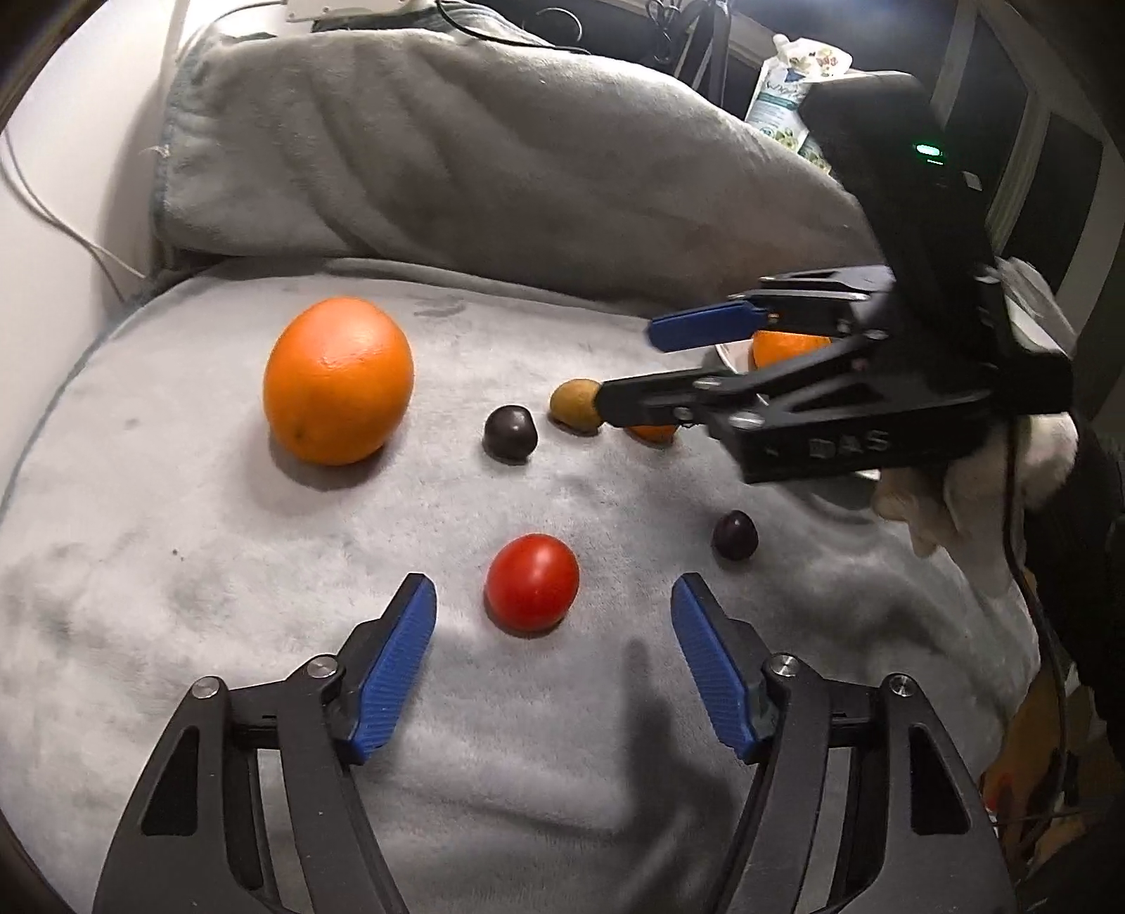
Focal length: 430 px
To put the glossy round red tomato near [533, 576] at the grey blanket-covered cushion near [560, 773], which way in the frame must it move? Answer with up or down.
down

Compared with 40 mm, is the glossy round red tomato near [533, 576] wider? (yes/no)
no

